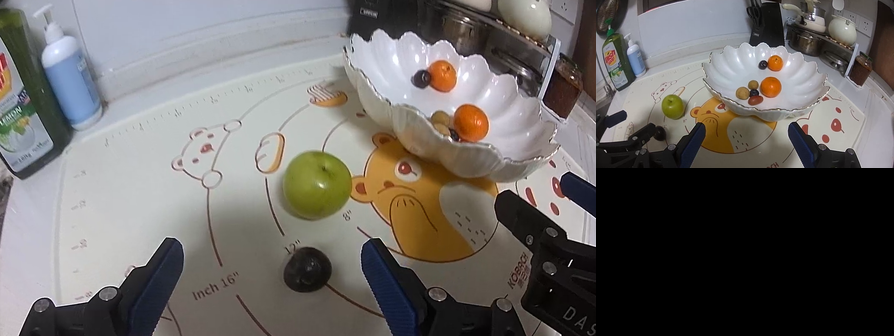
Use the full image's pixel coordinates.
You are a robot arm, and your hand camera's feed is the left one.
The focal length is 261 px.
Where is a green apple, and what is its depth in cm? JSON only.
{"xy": [317, 184], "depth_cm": 16.5}
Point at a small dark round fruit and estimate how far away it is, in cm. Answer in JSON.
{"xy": [307, 269], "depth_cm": 14.4}
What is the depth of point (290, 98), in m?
0.315
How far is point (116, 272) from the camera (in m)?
0.163
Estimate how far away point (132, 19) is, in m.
0.307
